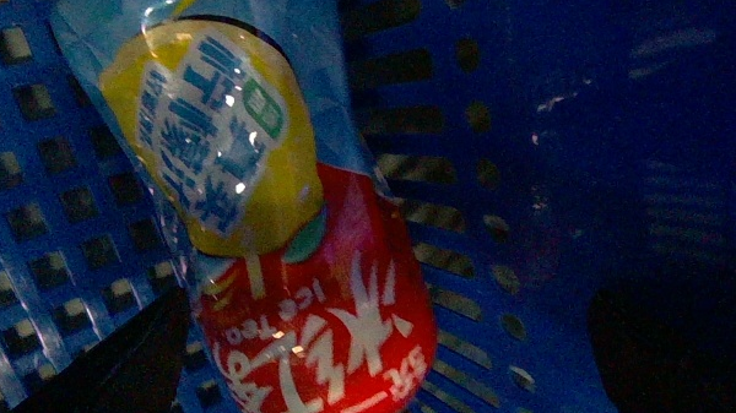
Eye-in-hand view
- gripper line-up move for the blue plastic basket at (x=26, y=142) (centimeters): 9 left, 2 up
- approach-axis distance from the fingertips to the blue plastic basket at (x=26, y=142) (centimeters): 4
- the drink at (x=306, y=303) distance from viewpoint (centimeters): 11
- the drink at (x=306, y=303) left or right of hand: left
